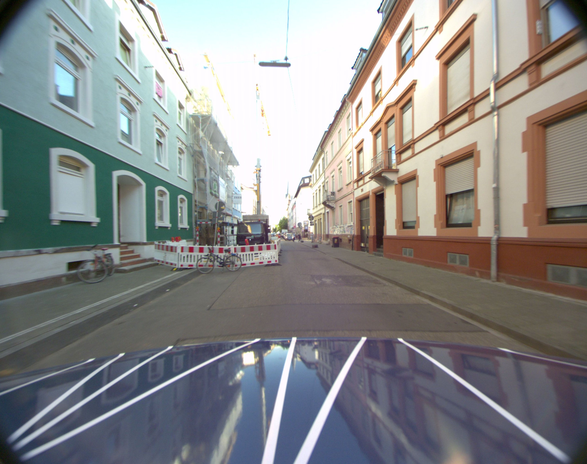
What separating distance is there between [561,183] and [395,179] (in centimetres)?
585

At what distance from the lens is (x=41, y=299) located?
5.03 m

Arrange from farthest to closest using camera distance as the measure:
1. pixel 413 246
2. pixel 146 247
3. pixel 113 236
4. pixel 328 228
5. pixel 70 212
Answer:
pixel 328 228, pixel 146 247, pixel 413 246, pixel 113 236, pixel 70 212

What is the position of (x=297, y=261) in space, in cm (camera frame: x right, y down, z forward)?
(16, 158, 1218)

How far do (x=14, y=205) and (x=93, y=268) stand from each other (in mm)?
2282

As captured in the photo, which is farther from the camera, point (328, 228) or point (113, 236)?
point (328, 228)

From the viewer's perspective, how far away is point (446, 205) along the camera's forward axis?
7.37m

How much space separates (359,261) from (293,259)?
3.96m

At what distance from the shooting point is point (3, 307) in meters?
4.46

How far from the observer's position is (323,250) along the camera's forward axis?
58.8 feet

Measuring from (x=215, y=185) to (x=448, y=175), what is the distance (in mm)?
15377

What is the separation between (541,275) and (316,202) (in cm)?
2789

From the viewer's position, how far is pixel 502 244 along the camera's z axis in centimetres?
530

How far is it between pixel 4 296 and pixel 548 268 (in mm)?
11812

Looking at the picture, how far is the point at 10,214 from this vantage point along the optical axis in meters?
4.72

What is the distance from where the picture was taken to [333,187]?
22.3 metres

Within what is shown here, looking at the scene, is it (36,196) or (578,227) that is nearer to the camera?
(578,227)

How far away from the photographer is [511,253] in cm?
512

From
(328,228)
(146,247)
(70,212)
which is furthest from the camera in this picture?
(328,228)

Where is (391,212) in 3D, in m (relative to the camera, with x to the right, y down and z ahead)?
(4.99, -1.13, 10.60)

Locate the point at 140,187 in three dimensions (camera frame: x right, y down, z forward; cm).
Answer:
(-686, -210, 919)

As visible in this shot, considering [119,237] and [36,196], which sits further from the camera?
[119,237]

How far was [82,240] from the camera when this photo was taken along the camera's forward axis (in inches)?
254
